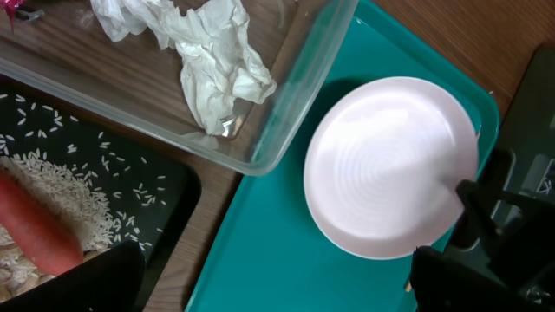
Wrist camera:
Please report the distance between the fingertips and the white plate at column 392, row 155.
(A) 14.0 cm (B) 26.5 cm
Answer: (B) 26.5 cm
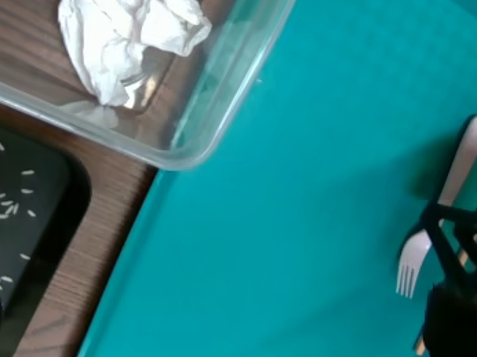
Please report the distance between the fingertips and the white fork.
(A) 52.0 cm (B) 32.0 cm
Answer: (B) 32.0 cm
